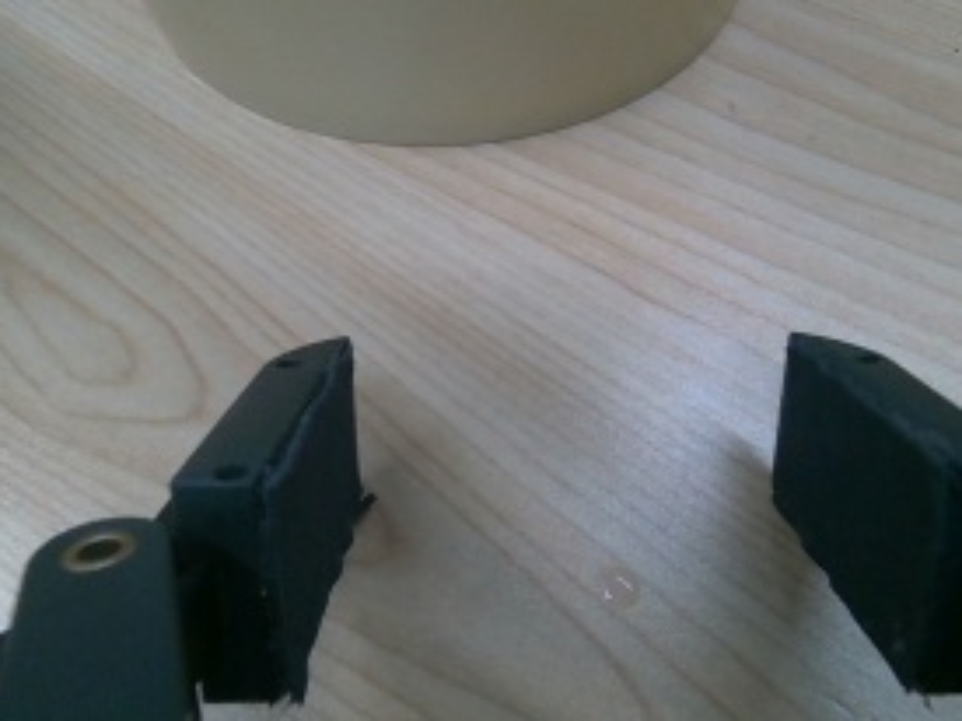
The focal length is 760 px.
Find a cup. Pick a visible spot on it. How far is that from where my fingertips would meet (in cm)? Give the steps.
Where the fingertips would meet: at (562, 379), depth ≈ 11.2 cm
Cup: at (386, 29), depth ≈ 11.9 cm
Ahead = object depth - fingertip depth = 11.9 - 11.2 = 0.7 cm
Right of the fingertips ≈ -2.7 cm
Down from the fingertips ≈ -5.5 cm
Straight-line distance = √(ahead² + right² + down²) = √(0.7² + (-2.7)² + (-5.5)²) = 6.2 cm
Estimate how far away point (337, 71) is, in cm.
12.8
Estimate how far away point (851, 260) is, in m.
0.129
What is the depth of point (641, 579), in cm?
10.2
